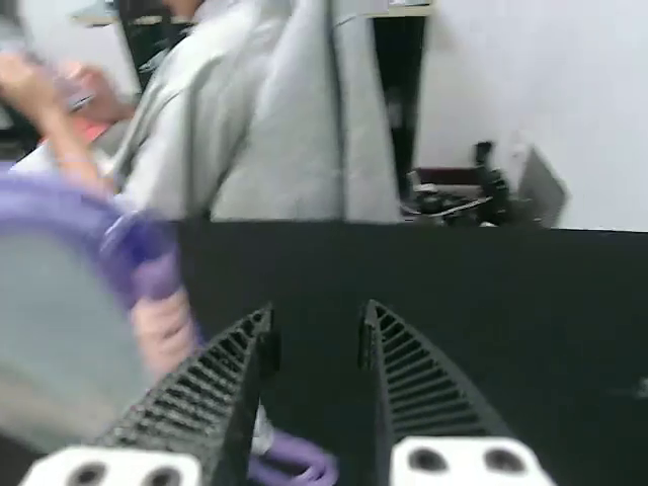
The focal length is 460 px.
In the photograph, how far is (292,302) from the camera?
37.9cm

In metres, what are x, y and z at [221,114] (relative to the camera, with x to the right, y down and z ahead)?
(-0.126, -0.144, 0.511)

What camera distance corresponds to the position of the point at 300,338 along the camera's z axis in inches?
13.77

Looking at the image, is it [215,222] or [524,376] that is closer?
[524,376]

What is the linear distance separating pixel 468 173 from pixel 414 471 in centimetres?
200.4

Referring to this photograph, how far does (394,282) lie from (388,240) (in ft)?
0.20

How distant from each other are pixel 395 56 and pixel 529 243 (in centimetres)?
142.7

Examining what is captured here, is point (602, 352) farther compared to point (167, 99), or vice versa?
point (167, 99)

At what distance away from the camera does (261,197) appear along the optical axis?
55.5 centimetres

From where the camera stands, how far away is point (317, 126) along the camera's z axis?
52.2 centimetres

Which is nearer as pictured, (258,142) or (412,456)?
(412,456)

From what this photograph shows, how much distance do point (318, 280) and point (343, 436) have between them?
5.66 inches

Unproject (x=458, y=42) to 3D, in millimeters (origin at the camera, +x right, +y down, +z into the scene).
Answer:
(457, -739, 1681)

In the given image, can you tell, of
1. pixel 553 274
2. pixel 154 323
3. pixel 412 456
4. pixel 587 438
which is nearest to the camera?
pixel 412 456

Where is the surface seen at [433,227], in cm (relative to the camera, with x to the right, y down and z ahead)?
(10.0, -1.6, 45.4)

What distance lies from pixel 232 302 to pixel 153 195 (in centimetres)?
23.0

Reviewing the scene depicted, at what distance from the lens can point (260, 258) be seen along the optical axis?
424 mm

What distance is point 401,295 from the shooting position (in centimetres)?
38.2

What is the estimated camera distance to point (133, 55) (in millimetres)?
1278

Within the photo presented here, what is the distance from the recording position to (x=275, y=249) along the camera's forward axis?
0.43m

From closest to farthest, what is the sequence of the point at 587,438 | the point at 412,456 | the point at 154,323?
the point at 412,456, the point at 154,323, the point at 587,438

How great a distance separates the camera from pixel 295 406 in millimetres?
304

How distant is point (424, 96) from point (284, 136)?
145.3 centimetres
